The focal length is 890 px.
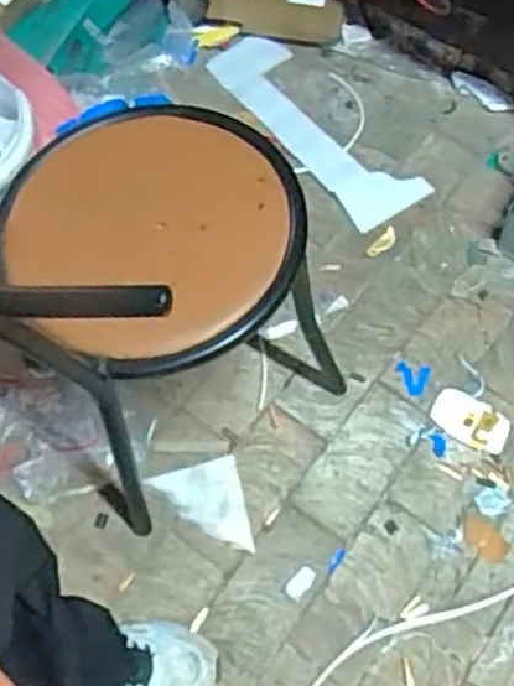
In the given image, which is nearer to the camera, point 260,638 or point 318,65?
point 260,638

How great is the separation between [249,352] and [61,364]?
1.868ft

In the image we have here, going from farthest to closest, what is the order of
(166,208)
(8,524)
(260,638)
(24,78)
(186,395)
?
(24,78) → (186,395) → (260,638) → (166,208) → (8,524)

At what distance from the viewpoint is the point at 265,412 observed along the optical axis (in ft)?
4.518

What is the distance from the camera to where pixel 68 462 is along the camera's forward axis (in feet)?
4.445

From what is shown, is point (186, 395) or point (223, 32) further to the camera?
point (223, 32)

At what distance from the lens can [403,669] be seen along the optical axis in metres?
1.207

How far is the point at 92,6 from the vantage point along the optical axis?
1644 millimetres

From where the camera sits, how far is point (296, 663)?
1.221 metres

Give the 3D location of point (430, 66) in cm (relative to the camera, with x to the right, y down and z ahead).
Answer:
(32.6, -52.1, 160.0)

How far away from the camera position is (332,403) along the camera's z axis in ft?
4.509

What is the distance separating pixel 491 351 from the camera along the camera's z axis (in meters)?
1.386

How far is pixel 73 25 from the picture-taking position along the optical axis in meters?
1.642

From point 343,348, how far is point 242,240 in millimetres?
424

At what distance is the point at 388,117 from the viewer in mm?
1601

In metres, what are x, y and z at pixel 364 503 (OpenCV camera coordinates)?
(0.157, 0.227, 1.302)

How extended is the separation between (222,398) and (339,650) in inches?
15.63

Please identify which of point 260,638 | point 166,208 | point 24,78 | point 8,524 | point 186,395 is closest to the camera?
point 8,524

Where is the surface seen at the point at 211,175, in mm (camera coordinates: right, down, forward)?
(-56, -206, 1073)

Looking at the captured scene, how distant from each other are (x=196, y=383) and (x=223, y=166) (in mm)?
430

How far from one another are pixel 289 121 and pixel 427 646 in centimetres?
90.6

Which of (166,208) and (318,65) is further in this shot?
(318,65)

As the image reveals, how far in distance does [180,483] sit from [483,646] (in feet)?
1.553
